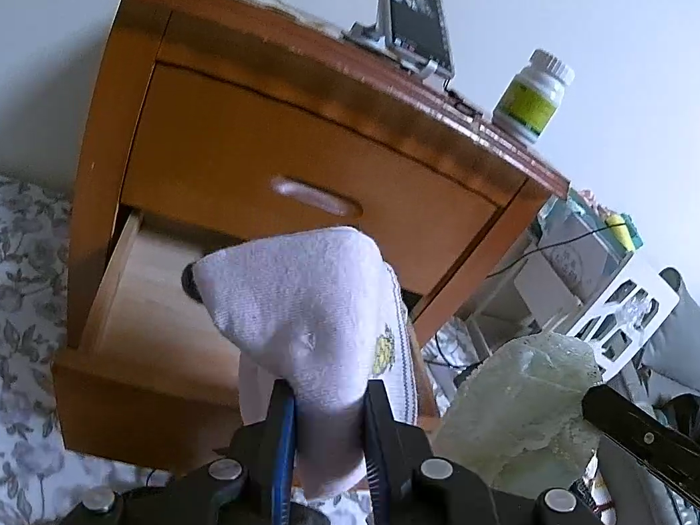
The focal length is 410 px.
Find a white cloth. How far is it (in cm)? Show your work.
Pixel: (312, 308)
Endpoints: (280, 236), (363, 475)
Size in pixels = sqrt((363 - 280)**2 + (475 - 236)**2) = 253 px
Actual size ~ 7.7 cm
Depth = focal length * actual size / size in pixels = 410 * 7.7 / 253 = 12.5 cm
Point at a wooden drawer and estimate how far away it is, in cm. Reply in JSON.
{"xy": [223, 158], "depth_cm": 35.4}
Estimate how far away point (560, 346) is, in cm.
18.1
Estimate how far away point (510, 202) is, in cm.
41.7
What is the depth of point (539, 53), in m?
0.332
